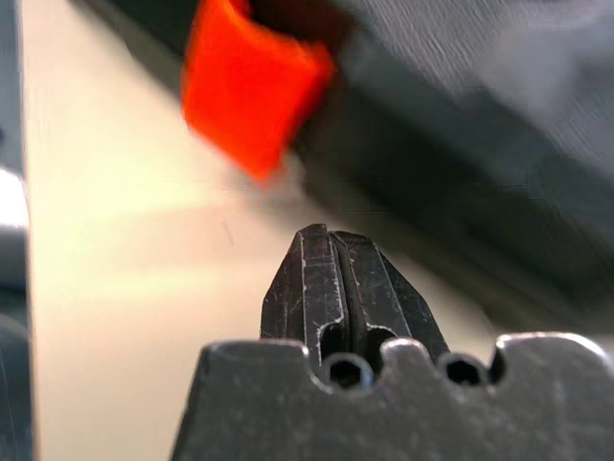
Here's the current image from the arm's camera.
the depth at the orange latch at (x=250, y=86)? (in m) 0.092 m.
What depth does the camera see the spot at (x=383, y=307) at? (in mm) 65 mm.
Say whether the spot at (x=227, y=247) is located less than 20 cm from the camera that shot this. Yes.
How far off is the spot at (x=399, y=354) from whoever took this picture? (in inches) 2.0 in.
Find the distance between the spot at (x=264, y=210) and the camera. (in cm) 11.9 cm.
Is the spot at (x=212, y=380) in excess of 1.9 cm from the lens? Yes.
